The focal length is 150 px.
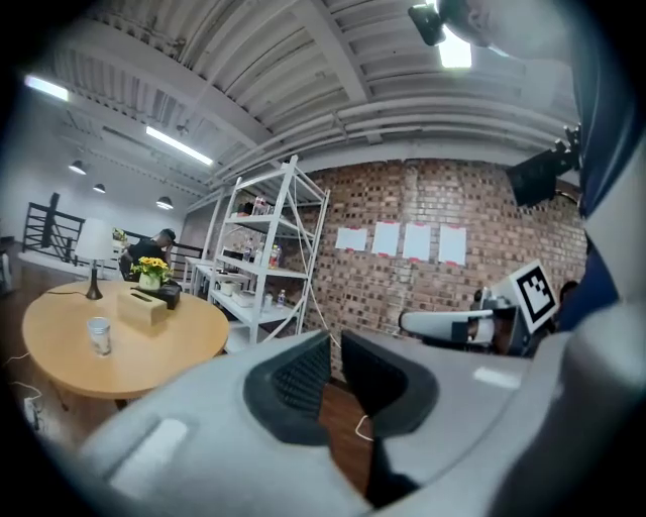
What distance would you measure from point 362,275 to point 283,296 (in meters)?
0.761

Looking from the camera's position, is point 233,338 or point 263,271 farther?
point 233,338

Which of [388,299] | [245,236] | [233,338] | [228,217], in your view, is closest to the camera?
[388,299]

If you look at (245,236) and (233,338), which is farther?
(245,236)

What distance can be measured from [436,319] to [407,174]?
1516 mm

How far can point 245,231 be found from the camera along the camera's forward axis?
90.37 inches

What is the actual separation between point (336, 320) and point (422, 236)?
1.018 metres

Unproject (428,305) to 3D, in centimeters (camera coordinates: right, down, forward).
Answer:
(74.3, 35.0, 99.0)

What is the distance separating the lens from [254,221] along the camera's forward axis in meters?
1.168

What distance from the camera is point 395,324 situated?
1081 mm

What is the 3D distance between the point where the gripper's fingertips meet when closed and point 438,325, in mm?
98

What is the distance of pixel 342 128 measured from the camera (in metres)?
1.218

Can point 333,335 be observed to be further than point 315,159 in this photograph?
No

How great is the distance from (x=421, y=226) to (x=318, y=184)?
1.225m

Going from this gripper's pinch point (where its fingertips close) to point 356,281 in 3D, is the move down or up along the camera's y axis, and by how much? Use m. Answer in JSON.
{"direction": "down", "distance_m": 0.144}

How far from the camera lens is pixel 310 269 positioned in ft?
4.882

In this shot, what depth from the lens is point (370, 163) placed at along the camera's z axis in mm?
1418

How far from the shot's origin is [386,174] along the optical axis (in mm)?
1319

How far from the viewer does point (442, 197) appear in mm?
1043

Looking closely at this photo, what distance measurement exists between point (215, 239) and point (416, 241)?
3.596 metres

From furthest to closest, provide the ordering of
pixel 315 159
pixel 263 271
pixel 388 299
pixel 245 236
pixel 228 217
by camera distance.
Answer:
pixel 245 236
pixel 315 159
pixel 228 217
pixel 388 299
pixel 263 271

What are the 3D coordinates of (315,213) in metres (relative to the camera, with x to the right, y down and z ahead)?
(-0.145, -0.497, 1.638)

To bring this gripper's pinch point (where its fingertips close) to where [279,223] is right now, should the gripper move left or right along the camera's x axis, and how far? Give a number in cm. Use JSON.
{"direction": "left", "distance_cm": 39.5}

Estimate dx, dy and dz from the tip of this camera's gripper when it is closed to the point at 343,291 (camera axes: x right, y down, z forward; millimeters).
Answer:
(127, 240, 1226)

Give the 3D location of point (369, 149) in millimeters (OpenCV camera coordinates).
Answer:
(458, -1207, 1452)

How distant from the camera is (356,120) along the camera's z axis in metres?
1.347

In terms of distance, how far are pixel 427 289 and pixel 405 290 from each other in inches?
6.62
